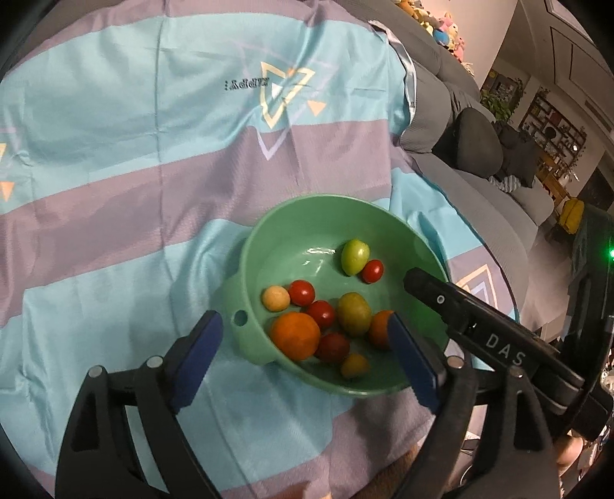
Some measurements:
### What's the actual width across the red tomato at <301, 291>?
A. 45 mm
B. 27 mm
B.

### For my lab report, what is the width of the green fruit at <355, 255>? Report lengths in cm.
3.2 cm

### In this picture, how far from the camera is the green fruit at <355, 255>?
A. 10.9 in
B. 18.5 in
A.

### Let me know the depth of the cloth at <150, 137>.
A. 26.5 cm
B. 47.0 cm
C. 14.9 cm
A.

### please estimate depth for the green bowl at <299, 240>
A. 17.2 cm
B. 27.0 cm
B.

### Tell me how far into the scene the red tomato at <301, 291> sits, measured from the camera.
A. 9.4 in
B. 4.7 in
A.

